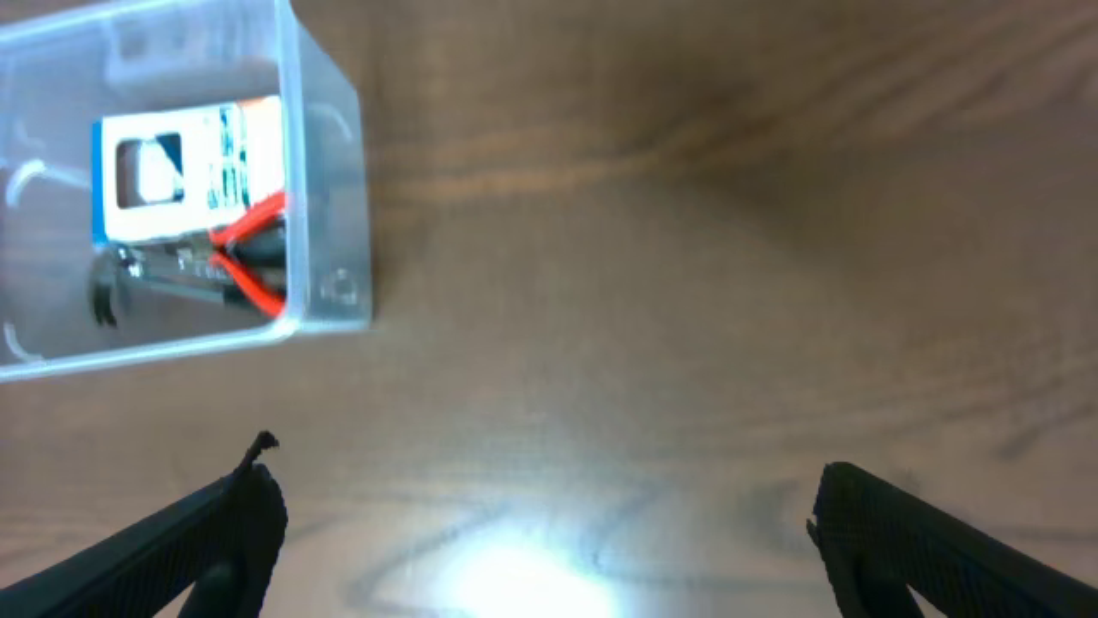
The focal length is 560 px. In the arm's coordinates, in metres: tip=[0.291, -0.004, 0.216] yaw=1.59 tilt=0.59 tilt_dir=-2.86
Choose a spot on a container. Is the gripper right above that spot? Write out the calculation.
Container: at (112, 59)
Going straight down, the gripper lands at: (613, 424)
Offset right in the picture: about -0.281 m
Offset up in the picture: about 0.204 m
Picture right, in the arm's axes = (cos(yaw), sin(yaw)) = (cos(1.59), sin(1.59)) = (-0.019, 1.000)
Picture up, in the arm's axes = (-sin(yaw), cos(yaw)) = (-1.000, -0.019)
Move = offset right * picture right + offset up * picture up = -0.281 * (-0.019, 1.000) + 0.204 * (-1.000, -0.019) = (-0.199, -0.285) m
Goal = tip + move = (0.291, -0.004) + (-0.199, -0.285) = (0.092, -0.289) m
Length of the move = sqrt((-0.199)^2 + (-0.285)^2) = 0.348 m
Lined up (within 0.02 m)? 0.348 >= 0.02, so no
